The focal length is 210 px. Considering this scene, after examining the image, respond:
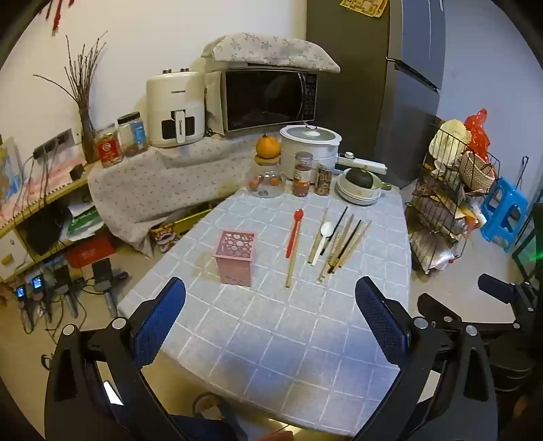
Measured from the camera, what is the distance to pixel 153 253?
811 millimetres

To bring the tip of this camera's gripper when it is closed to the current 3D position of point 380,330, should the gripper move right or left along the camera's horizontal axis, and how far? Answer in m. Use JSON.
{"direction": "right", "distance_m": 0.052}

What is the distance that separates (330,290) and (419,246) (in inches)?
23.39

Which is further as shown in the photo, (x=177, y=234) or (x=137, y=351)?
(x=177, y=234)

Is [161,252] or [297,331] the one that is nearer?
[297,331]

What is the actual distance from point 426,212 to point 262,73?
845mm

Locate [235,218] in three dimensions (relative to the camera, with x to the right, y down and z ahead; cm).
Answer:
(-10.9, -1.0, 62.0)

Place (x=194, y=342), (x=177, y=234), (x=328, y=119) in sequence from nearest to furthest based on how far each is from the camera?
(x=194, y=342), (x=177, y=234), (x=328, y=119)

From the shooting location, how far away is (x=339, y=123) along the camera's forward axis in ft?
3.29

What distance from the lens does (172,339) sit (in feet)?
1.09

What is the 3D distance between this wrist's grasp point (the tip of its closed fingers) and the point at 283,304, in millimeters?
317

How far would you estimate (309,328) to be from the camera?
371 mm

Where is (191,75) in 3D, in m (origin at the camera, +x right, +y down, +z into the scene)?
(-0.286, -0.522, 0.572)

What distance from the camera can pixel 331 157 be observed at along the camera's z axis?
70.6cm

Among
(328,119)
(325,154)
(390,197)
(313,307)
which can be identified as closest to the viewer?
(313,307)

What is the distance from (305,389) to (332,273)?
0.28 m

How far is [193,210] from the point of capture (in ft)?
2.81

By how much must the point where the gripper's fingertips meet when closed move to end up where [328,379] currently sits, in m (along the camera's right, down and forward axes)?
(0.102, 0.247, 0.156)

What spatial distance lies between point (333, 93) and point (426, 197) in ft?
2.36

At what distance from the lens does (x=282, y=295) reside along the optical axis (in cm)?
43.1

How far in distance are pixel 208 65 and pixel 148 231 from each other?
766mm

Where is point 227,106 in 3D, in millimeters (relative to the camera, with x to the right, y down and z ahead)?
(-159, -419, 664)

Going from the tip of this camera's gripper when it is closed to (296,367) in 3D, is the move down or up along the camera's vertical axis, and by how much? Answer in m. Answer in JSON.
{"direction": "down", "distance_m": 0.227}

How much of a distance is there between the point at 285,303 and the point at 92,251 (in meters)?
0.93

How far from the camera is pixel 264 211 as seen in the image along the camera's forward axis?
65.0cm

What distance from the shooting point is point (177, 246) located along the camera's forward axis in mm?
524

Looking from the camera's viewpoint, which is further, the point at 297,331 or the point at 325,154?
the point at 325,154
